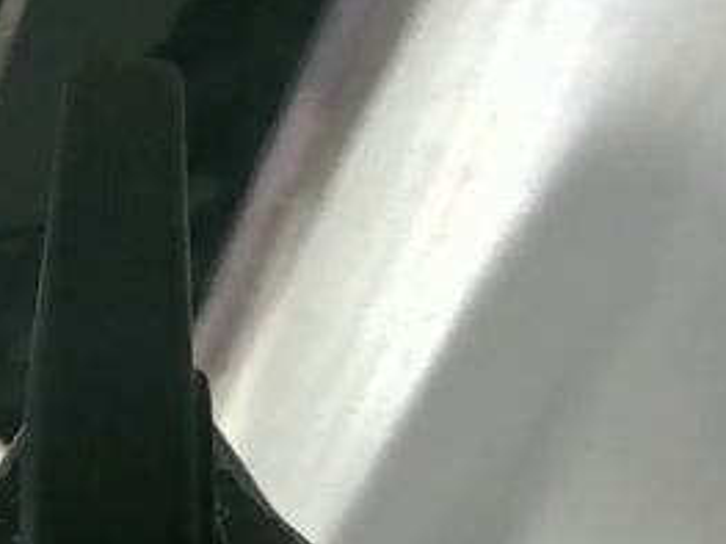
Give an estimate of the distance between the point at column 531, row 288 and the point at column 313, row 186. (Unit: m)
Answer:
0.04 meters.
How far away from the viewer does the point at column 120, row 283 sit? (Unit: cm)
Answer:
10 centimeters.
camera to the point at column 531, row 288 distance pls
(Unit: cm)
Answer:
20 centimeters.
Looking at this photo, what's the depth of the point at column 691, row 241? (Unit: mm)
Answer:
186 millimeters.
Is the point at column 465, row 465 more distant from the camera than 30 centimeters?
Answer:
No.
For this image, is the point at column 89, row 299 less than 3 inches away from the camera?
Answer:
No.
